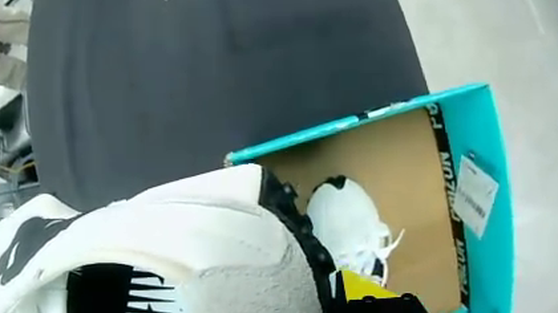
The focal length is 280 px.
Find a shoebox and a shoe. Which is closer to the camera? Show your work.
Shoebox: pixel (428, 158), depth: about 41.5 cm
Shoe: pixel (348, 227), depth: about 33.7 cm
Comparison: 33.7 < 41.5
Closer to the camera: shoe
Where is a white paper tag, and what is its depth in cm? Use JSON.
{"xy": [474, 187], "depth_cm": 34.1}
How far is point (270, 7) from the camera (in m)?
0.37
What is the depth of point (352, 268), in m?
0.32
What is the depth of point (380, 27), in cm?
39.8
